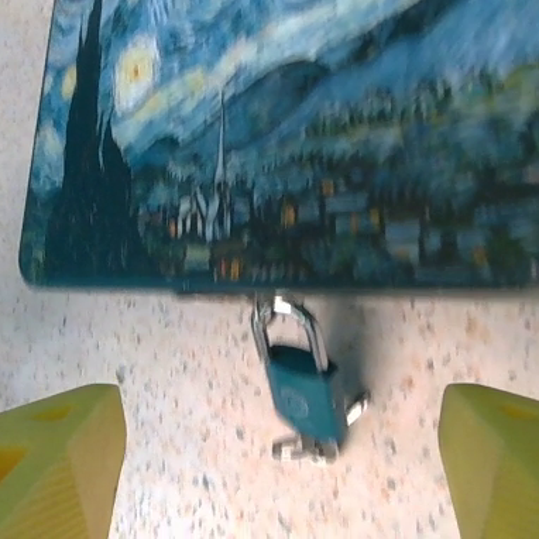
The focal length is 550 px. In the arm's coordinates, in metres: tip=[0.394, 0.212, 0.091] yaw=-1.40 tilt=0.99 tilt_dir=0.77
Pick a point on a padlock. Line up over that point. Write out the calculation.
Padlock: at (306, 383)
Spot straight below the gripper: (301, 409)
Error right in the image ≈ -0.037 m
Error up in the image ≈ 0.004 m
Image right, in the arm's axes = (cos(yaw), sin(yaw)) = (cos(-1.40), sin(-1.40)) = (0.170, -0.985)
Image up, in the arm's axes = (-sin(yaw), cos(yaw)) = (0.985, 0.170)
Move = error right × image right + error up × image up = -0.037 × (0.170, -0.985) + 0.004 × (0.985, 0.170) = (-0.002, 0.037) m
New position = tip + move = (0.394, 0.212) + (-0.002, 0.037) = (0.392, 0.249) m
Length of the move = √((-0.002)² + 0.037²) = 0.037 m
Already lined up (within 0.02 m)? 0.037 ≥ 0.02, so no
